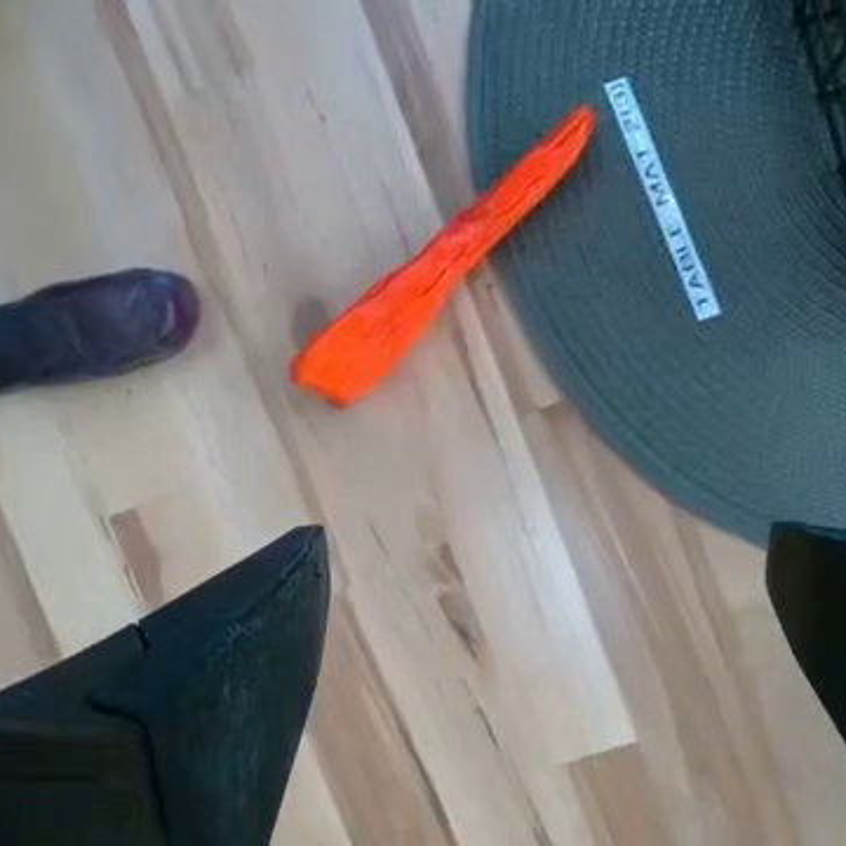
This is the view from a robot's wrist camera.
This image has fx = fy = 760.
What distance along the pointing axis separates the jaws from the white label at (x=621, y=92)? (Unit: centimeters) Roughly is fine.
22 cm
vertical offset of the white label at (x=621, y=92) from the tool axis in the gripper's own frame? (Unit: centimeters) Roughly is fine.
up: 7 cm
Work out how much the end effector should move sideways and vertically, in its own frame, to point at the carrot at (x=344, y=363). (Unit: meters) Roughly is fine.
left: 0.06 m and down: 0.02 m
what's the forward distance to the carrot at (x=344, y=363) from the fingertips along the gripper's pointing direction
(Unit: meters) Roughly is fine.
0.18 m
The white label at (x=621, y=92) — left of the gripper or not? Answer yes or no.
no
